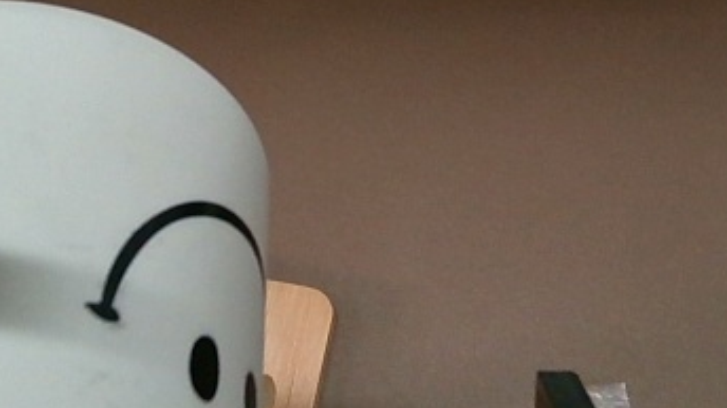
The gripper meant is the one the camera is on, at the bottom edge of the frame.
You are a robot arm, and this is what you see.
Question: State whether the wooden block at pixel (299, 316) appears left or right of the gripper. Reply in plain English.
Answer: With the gripper as reference, the wooden block at pixel (299, 316) sits to the left.

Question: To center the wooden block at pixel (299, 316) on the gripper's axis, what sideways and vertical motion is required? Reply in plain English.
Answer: In the gripper's frame, pointing the fingers straight at the wooden block at pixel (299, 316) calls for a shift of 1.8cm left and 6.0cm down.

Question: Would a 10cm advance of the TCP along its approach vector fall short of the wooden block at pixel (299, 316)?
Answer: Yes

